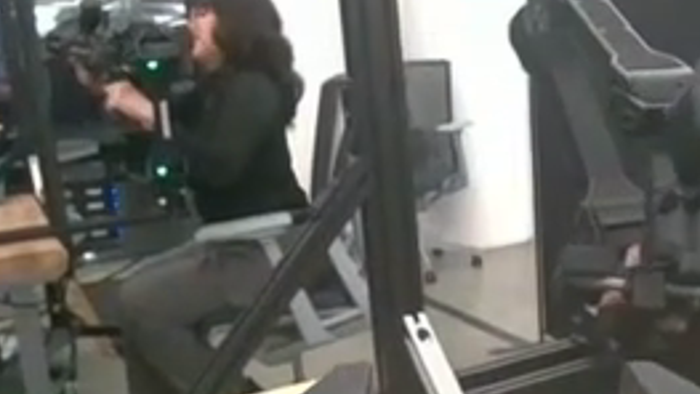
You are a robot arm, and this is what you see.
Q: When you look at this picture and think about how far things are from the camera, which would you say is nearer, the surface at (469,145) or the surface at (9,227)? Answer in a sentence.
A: I'd say the surface at (9,227).
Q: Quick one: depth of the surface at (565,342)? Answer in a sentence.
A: I'd say 2.7 ft.
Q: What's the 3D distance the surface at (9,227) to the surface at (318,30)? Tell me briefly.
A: Just about 8.4 ft.
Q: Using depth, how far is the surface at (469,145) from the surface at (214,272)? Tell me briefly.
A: About 7.2 ft.
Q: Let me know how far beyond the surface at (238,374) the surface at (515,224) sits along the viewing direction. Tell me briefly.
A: 11.0 ft, approximately.
